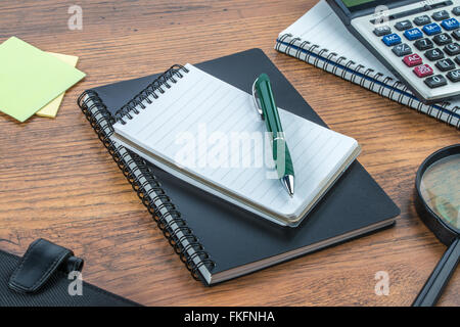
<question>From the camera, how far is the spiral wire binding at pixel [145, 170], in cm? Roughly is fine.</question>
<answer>58 centimeters.</answer>
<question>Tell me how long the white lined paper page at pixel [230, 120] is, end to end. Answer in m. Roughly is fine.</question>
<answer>0.15 meters.</answer>
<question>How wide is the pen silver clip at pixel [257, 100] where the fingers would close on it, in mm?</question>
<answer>5 millimeters.</answer>
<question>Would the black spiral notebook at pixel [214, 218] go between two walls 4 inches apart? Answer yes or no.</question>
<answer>No.</answer>
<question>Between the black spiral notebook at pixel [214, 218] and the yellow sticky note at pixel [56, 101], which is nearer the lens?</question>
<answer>The black spiral notebook.</answer>
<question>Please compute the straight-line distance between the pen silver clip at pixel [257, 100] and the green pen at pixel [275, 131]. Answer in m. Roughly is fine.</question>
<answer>0.04 meters.</answer>
